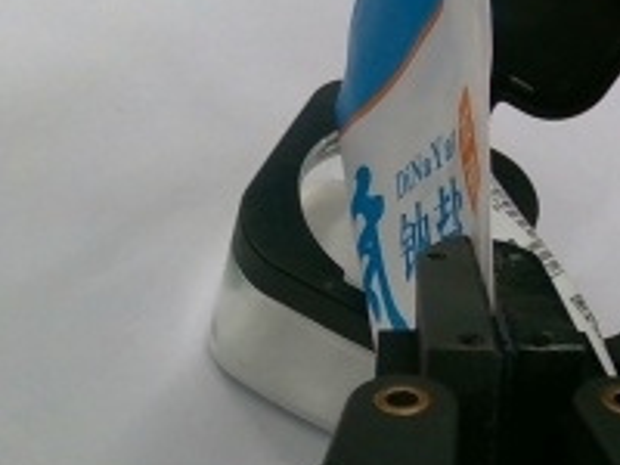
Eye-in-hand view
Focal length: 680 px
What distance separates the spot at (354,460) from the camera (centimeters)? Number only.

6.4

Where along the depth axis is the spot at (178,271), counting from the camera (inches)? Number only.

9.7

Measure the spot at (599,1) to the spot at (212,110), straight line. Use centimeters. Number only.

16.5

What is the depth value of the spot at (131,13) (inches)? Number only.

12.2

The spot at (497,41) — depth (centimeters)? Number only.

19.2

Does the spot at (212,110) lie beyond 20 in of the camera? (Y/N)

N

